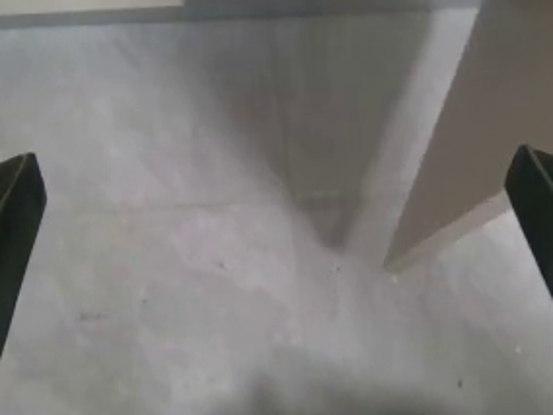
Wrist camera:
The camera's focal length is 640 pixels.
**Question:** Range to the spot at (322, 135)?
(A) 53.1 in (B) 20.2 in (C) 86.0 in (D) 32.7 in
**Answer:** (D) 32.7 in

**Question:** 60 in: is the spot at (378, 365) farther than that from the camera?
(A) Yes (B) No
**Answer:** (B) No

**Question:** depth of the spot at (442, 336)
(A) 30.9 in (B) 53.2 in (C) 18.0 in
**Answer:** (A) 30.9 in

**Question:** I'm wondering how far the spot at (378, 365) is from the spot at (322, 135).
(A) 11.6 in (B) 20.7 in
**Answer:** (A) 11.6 in

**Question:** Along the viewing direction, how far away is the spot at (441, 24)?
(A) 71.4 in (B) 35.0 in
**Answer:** (B) 35.0 in

